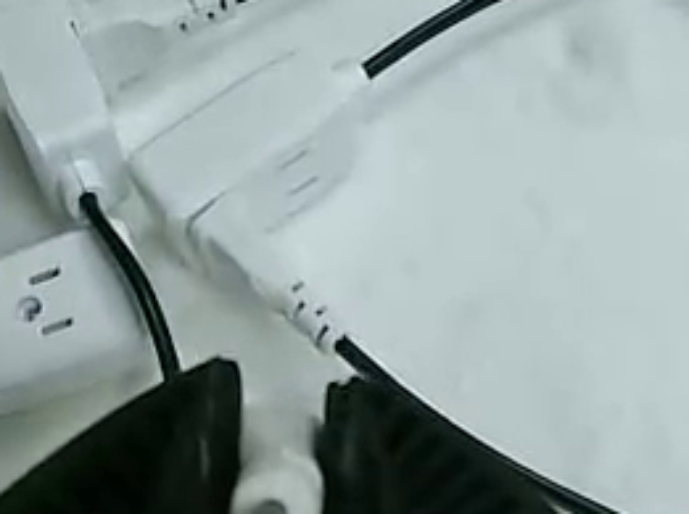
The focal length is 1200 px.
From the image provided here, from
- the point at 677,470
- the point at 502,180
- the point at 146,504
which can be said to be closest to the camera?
the point at 146,504

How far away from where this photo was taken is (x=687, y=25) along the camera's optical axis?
283mm

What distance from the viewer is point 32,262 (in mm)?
256

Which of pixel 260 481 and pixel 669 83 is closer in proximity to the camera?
pixel 260 481

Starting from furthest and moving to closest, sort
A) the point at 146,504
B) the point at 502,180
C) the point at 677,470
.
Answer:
the point at 502,180, the point at 677,470, the point at 146,504

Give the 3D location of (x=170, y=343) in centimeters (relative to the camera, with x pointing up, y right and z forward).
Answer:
(-1.8, -3.6, 25.0)

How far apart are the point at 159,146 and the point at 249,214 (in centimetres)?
2.5

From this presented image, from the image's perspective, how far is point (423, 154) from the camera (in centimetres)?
27.8

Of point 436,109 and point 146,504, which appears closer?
point 146,504

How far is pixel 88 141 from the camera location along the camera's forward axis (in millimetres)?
254

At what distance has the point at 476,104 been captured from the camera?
0.282 meters

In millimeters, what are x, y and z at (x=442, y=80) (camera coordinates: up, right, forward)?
(42, 23, 285)

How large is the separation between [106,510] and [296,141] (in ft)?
0.505

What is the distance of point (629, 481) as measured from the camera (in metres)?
0.242

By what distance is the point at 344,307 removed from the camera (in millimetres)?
265

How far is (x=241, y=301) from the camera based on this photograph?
268 mm

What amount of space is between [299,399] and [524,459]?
0.049 metres

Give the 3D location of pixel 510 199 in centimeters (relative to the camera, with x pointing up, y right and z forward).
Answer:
(1.3, 3.7, 27.0)

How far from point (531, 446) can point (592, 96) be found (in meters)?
0.084

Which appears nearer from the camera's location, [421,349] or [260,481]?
[260,481]

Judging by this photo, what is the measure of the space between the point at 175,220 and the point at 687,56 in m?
0.124

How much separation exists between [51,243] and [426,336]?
0.083m

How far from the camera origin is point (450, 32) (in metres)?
0.290
